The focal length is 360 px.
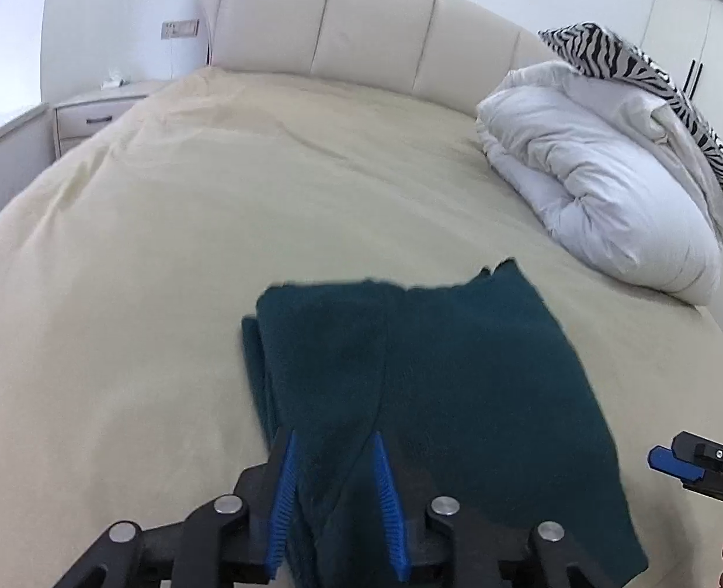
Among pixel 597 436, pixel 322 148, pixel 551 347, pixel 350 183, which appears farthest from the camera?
pixel 322 148

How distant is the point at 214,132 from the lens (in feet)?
1.73

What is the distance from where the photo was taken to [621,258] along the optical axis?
19.02 inches

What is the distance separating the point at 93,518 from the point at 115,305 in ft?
0.48

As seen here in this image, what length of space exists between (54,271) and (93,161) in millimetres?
275

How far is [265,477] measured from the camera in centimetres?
8.1

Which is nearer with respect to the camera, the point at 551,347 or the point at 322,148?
the point at 551,347

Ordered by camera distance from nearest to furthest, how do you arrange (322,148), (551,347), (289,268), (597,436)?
1. (597,436)
2. (551,347)
3. (289,268)
4. (322,148)

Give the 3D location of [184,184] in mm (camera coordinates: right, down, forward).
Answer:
(-195, -129, 359)

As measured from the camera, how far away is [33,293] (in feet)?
0.62

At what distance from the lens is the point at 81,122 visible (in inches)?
40.98

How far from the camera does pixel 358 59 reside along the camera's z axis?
1327mm

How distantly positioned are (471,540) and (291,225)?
0.32 meters

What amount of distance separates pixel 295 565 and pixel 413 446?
8.3cm

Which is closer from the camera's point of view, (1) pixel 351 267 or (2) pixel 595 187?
(1) pixel 351 267

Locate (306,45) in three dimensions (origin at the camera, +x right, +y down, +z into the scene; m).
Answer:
(-0.203, -1.082, 1.272)

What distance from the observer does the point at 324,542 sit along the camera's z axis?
0.12m

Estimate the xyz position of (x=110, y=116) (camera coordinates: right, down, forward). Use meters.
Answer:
(-0.982, -0.773, 1.071)

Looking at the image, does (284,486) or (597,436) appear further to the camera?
(597,436)

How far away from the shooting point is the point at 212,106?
2.050ft

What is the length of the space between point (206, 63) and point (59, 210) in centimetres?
150.2

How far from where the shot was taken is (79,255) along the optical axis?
233 millimetres

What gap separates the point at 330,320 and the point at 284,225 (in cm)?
15.5
